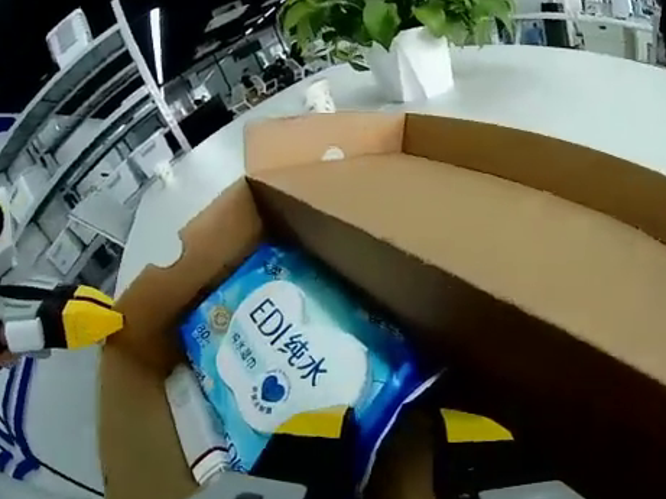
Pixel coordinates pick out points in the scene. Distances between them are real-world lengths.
The distance separating pixel (374, 250) and pixel (526, 136) is roughly 15.5 centimeters.
The distance separating pixel (344, 117) and pixel (153, 148) is roughly 208.6 centimeters.
The distance separating pixel (244, 88) and pixel (185, 181) is roughly 496.4 centimeters.
Pixel (244, 88) has a depth from the camera of 479.7 centimeters.
Of pixel (185, 181) and pixel (153, 148), the one in front from the camera's view is pixel (185, 181).
Of pixel (220, 65) and pixel (344, 117), the one in front from the camera's view is pixel (344, 117).
Depth-wise, pixel (526, 136) exceeds pixel (374, 250) by 6.6 centimeters.
